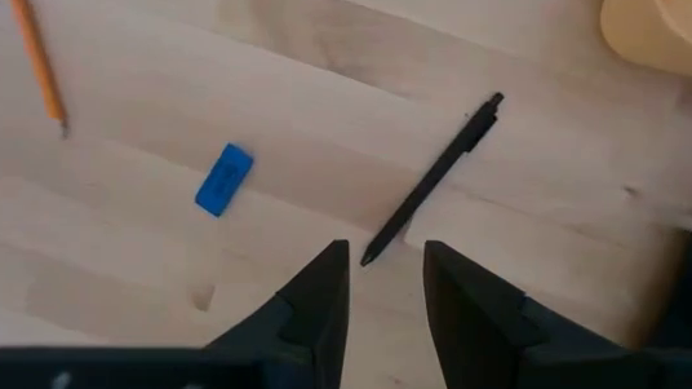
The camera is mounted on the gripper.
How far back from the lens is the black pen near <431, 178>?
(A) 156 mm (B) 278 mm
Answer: B
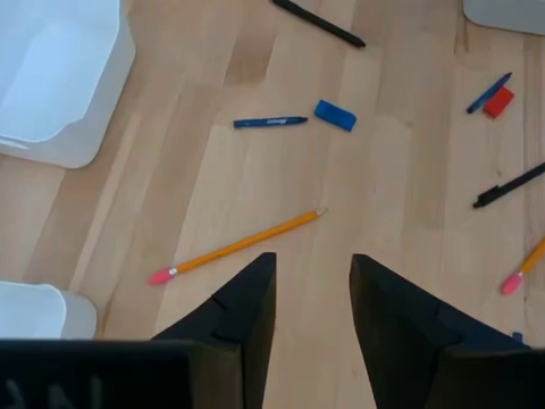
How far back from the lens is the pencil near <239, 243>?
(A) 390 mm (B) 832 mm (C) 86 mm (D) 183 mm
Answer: A
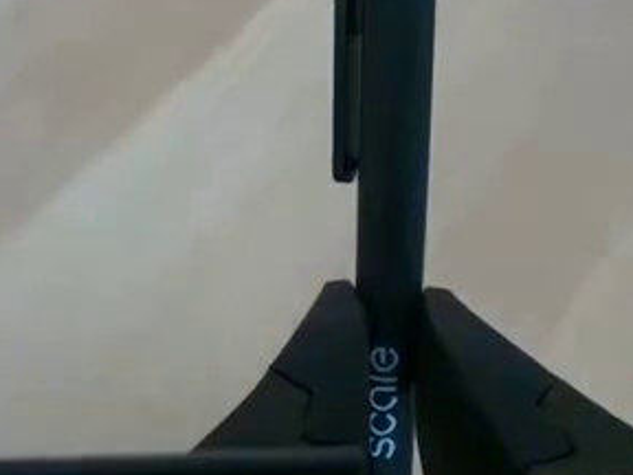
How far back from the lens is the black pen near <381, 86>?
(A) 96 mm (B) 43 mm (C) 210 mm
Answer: A
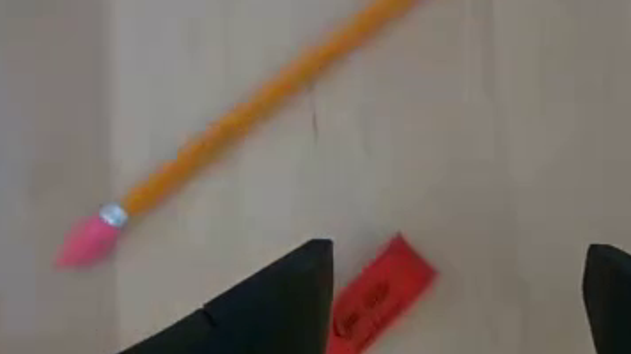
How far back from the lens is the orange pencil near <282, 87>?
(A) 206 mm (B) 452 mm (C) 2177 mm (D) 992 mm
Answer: A
